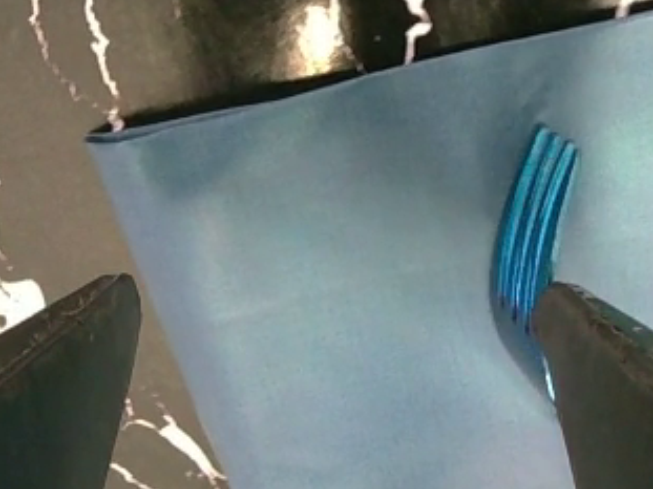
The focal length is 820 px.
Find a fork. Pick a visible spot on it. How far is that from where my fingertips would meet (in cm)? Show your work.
Where the fingertips would meet: at (339, 305), depth: about 14.9 cm
Fork: at (530, 223), depth: about 16.6 cm
Forward = object depth - fingertip depth = 16.6 - 14.9 = 1.7 cm
Right of the fingertips: about 3.8 cm
Down from the fingertips: about -1.4 cm
Total distance = sqrt(forward^2 + right^2 + down^2) = sqrt(1.7^2 + 3.8^2 + (-1.4)^2) = 4.4 cm
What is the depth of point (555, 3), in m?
0.15
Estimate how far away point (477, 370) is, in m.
0.19
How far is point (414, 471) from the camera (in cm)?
20.7
